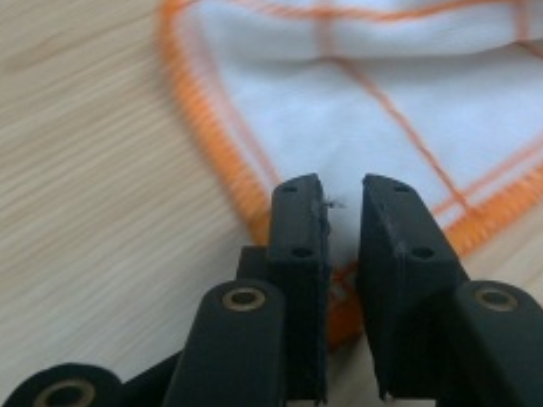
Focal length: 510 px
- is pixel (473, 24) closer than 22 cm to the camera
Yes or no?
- Yes
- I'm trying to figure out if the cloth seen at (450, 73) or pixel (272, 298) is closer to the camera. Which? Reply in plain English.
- Of the cloth seen at (450, 73) and pixel (272, 298), the shallower in depth is pixel (272, 298).
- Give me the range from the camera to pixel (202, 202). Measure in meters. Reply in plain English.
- The camera is separated from pixel (202, 202) by 0.123 m.
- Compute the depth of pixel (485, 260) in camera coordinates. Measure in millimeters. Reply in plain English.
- From the viewpoint of this photo, pixel (485, 260) is 112 mm away.
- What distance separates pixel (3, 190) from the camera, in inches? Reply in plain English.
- Measured from the camera, pixel (3, 190) is 5.1 in away.
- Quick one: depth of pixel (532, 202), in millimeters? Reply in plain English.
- Pixel (532, 202) sits 117 mm from the camera.
